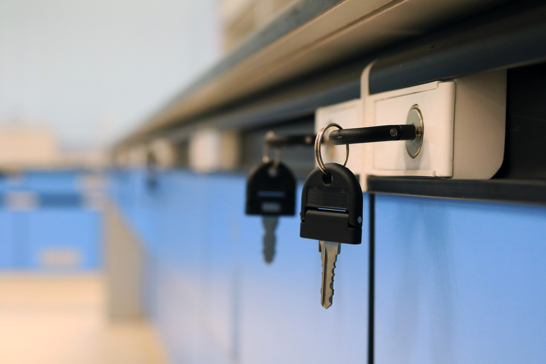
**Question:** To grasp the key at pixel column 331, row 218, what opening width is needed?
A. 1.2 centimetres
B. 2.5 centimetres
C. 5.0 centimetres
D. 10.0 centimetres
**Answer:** B. 2.5 centimetres

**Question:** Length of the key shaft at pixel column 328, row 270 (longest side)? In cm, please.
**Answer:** 2.7 centimetres

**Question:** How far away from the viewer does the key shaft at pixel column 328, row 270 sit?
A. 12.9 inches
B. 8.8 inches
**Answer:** A. 12.9 inches

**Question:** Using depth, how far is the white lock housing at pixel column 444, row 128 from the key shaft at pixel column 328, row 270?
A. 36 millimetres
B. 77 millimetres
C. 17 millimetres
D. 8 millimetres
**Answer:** B. 77 millimetres

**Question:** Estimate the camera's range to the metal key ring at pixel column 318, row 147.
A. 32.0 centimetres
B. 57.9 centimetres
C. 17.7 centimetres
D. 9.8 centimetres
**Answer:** A. 32.0 centimetres

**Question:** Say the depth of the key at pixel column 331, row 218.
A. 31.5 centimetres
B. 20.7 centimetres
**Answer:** A. 31.5 centimetres

